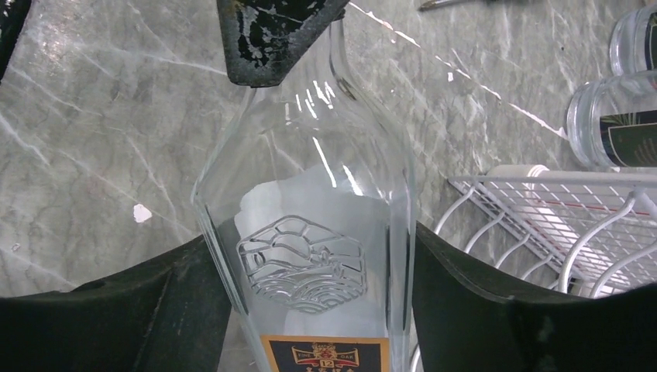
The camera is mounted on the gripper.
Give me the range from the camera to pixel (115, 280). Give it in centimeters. about 8.1cm
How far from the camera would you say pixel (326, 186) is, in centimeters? about 8.5cm
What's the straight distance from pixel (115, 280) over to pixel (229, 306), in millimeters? about 37mm
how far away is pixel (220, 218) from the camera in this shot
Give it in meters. about 0.088m
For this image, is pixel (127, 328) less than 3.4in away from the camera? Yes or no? yes
